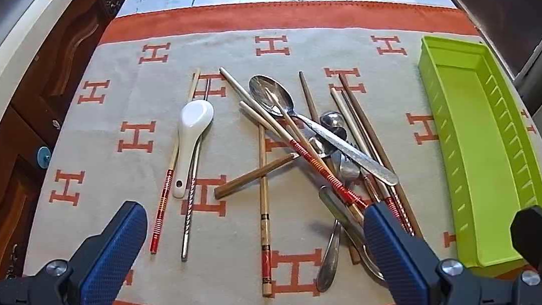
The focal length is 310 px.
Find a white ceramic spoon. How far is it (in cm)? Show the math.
Position in the image: (196, 116)
Edges: (173, 179), (202, 99)
Size in pixels = √((202 − 173)² + (179 − 99)²) = 85 px
Actual size ≈ 9.8 cm
Distance = focal length × actual size ÷ size in pixels = 310 × 9.8 ÷ 85 = 35.7 cm
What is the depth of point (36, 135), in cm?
40.2
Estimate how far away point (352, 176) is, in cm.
28.6
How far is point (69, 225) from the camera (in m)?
0.282
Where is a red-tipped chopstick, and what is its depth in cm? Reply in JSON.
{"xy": [171, 168], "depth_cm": 31.7}
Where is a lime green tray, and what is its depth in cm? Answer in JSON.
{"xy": [493, 175], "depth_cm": 28.0}
